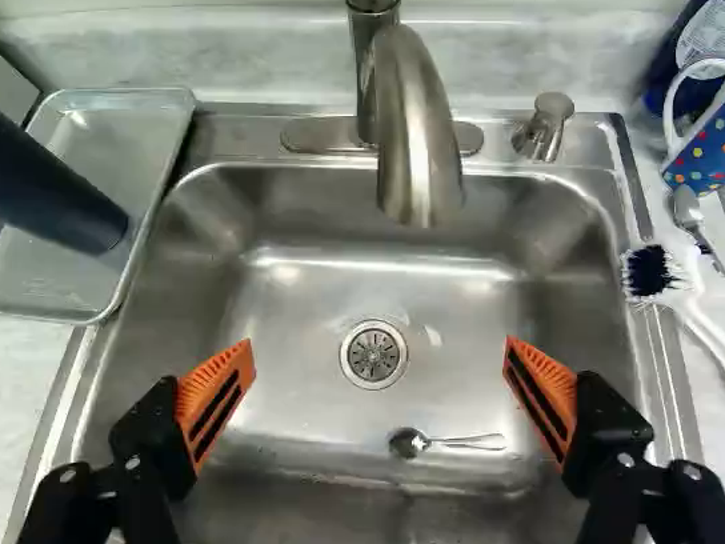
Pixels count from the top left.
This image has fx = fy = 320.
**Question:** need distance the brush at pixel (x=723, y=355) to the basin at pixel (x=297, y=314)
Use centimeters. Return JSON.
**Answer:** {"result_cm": 53.8}

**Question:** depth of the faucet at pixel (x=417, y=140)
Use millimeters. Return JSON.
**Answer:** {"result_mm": 169}

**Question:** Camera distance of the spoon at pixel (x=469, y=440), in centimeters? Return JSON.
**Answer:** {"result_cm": 46.8}

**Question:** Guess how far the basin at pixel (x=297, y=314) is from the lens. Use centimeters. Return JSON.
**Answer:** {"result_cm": 56.6}

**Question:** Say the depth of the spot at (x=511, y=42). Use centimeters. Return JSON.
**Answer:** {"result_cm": 36.5}

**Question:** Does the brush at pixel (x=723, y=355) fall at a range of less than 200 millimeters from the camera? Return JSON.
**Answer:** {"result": false}

